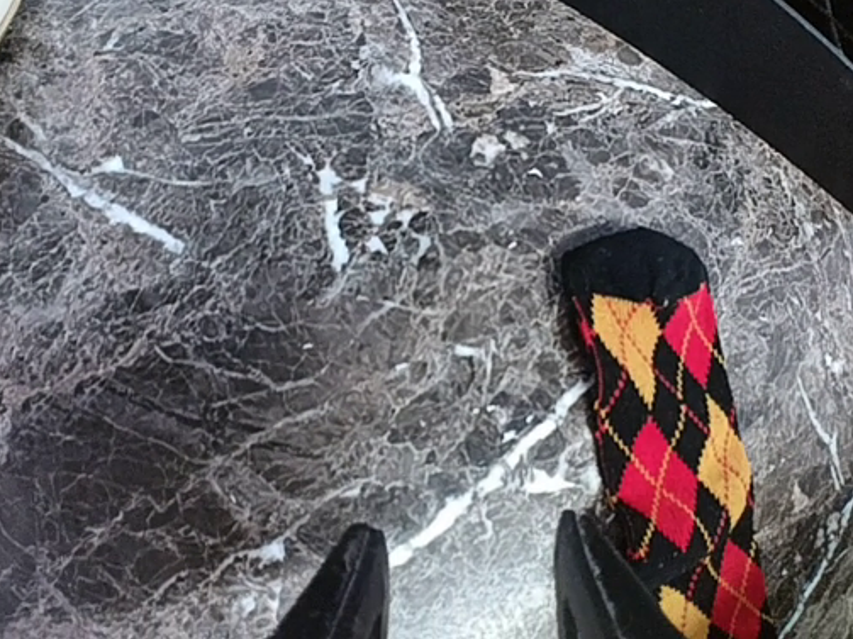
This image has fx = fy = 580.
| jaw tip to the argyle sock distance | 14.4 cm. |
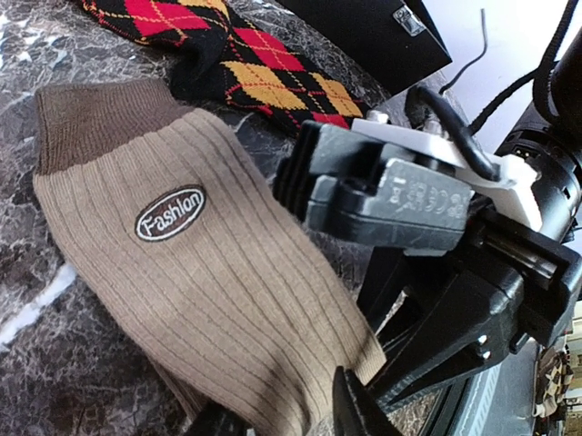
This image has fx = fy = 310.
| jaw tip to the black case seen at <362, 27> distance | 27.0 cm. |
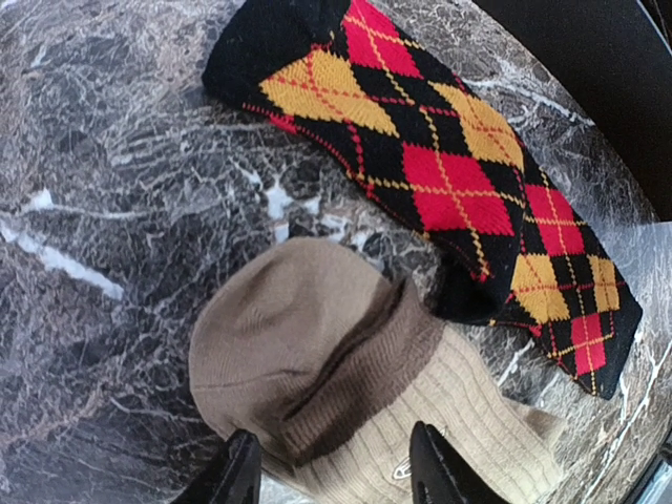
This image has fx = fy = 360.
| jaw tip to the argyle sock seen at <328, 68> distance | 11.7 cm. |
